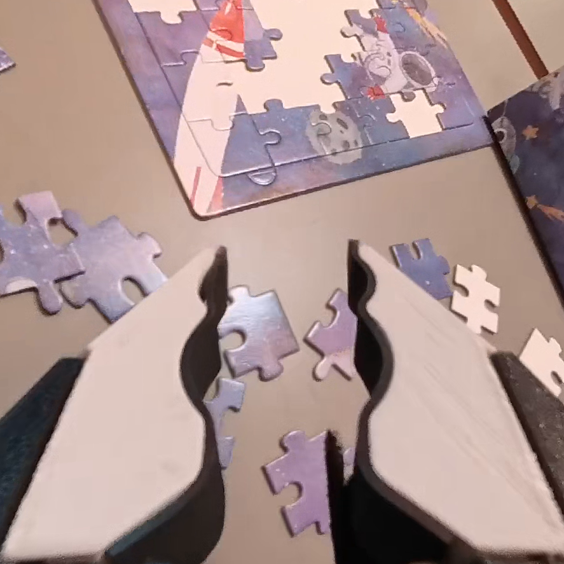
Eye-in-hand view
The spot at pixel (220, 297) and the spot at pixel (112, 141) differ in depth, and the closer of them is the spot at pixel (220, 297).
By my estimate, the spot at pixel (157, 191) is 20.4cm from the camera.
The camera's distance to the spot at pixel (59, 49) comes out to 20.5cm.
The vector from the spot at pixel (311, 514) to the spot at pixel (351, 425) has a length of 3.9cm.
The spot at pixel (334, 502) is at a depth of 19.1cm.
